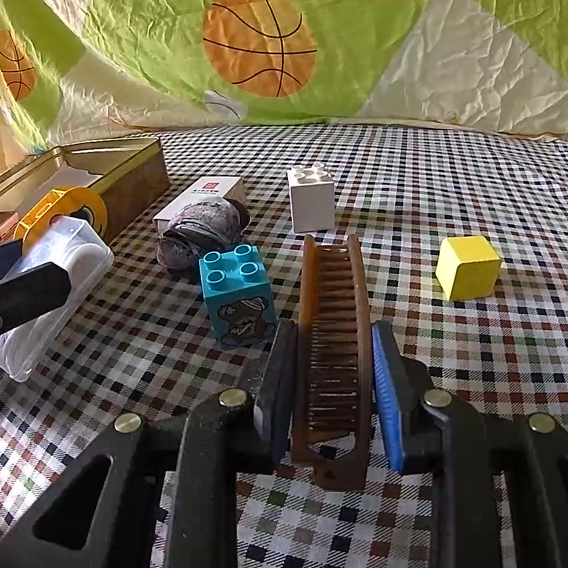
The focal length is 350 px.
Operator: In this image, which is closer: the small-check cloth or the yellow cube?
Robot: The yellow cube
Operator: How big is the teal block at pixel (237, 299) along its longest side?
Robot: 0.048 metres
Operator: The white block at pixel (311, 199) — real length?
Robot: 0.049 metres
Operator: check: width of the white block at pixel (311, 199) < 0.02 metres? (Y/N)
Robot: N
Operator: Estimate the distance from the camera to the teal block at pixel (237, 299).
Robot: 0.152 metres
Operator: Distance of the teal block at pixel (237, 299) relative to the yellow cube at pixel (467, 267)?
Robot: 0.120 metres
Operator: Compare the depth of the grey pouch and the white block at pixel (311, 199). Which is farther?
Robot: The white block
Operator: How far do you reckon the white block at pixel (311, 199) is from the small-check cloth at pixel (527, 247)?
Robot: 0.164 metres
